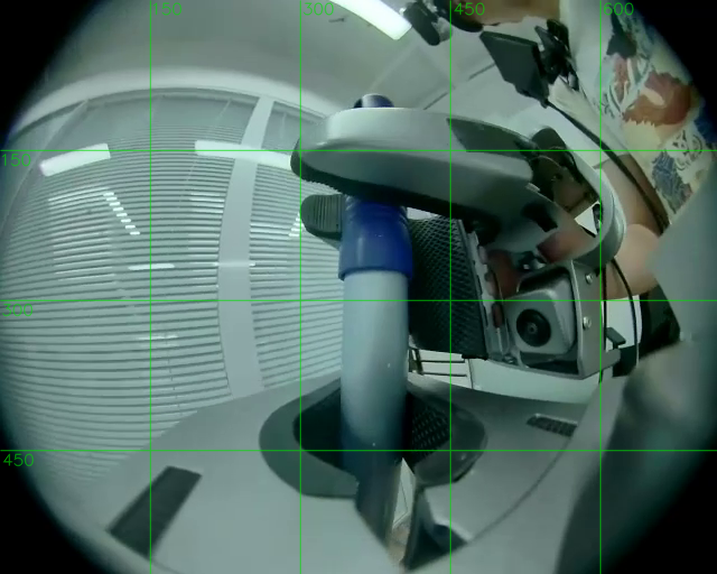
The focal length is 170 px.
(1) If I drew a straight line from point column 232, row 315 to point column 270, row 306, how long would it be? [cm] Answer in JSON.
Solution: {"answer_cm": 11.4}
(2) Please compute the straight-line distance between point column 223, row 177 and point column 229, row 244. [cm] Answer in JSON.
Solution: {"answer_cm": 28.8}
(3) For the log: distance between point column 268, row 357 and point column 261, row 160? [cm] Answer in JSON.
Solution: {"answer_cm": 76.2}
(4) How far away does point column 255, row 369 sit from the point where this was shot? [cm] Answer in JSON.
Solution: {"answer_cm": 40.5}
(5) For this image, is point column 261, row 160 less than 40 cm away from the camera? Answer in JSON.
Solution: {"answer": false}
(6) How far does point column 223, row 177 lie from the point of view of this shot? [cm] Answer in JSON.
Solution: {"answer_cm": 45.3}
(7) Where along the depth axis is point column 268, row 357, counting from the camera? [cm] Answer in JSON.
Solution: {"answer_cm": 43.7}
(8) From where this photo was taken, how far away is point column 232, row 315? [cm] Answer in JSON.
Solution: {"answer_cm": 40.4}
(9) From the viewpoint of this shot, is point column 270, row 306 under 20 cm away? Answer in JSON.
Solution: {"answer": false}
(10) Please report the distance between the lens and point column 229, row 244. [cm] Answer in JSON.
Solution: {"answer_cm": 43.6}
